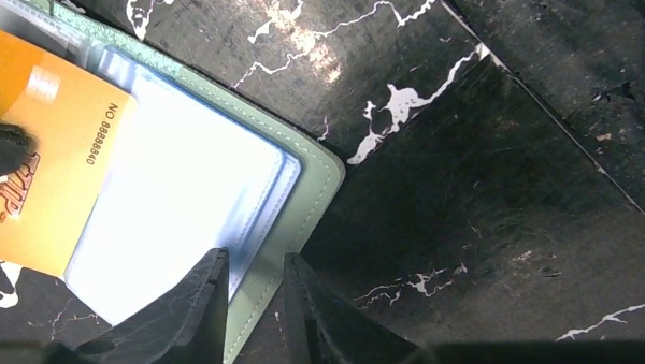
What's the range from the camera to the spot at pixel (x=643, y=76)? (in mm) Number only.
119
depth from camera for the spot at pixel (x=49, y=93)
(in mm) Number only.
135
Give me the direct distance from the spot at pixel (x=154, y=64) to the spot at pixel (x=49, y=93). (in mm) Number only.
34
